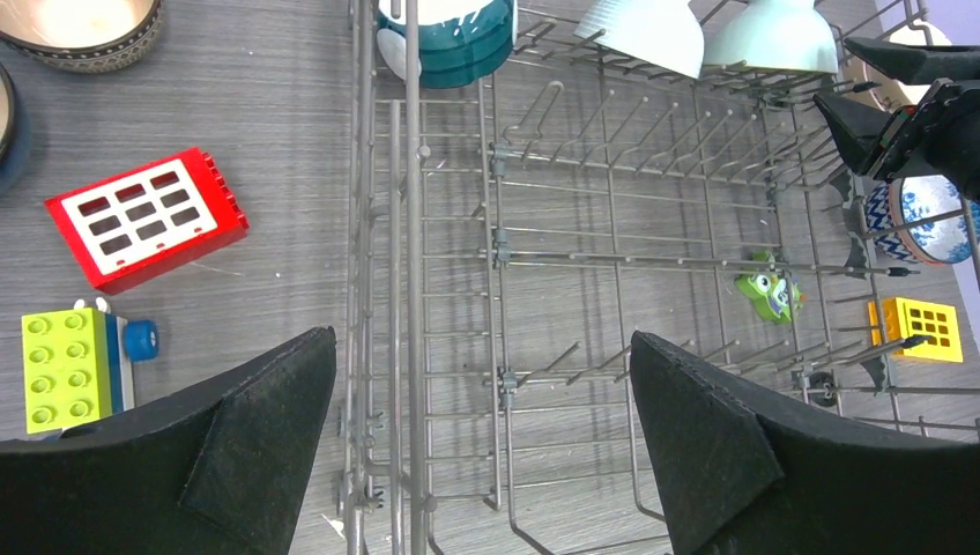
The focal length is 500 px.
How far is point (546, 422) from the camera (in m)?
0.42
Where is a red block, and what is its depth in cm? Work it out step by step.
Pixel: (141, 222)
Edges: (128, 171), (171, 269)
Apparent size = √((171 - 128)² + (269 - 171)²) = 107 px
Real size ≈ 6.9 cm
Distance from the camera = focal length · real size / apparent size = 500 · 6.9 / 107 = 32.2 cm
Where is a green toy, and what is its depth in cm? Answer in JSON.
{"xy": [766, 289], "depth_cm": 50.9}
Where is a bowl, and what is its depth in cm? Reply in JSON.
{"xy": [83, 35], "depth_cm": 34.3}
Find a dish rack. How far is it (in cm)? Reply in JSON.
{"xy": [589, 190], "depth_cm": 47.4}
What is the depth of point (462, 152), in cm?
44.6
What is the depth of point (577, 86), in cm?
50.0
